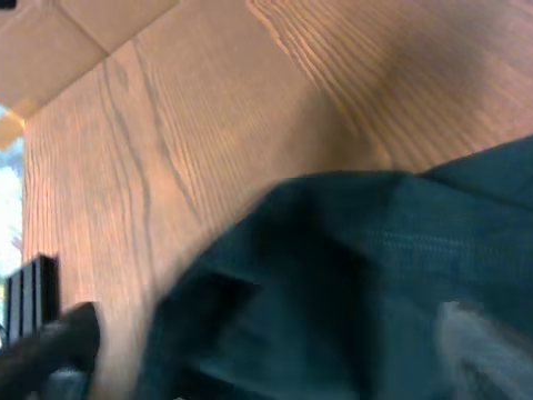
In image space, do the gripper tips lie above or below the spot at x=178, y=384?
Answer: Above
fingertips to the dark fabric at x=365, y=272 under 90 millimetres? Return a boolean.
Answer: False
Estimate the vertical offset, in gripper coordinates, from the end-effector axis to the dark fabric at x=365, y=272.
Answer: 95 millimetres down
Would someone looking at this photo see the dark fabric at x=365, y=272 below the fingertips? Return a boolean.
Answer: False
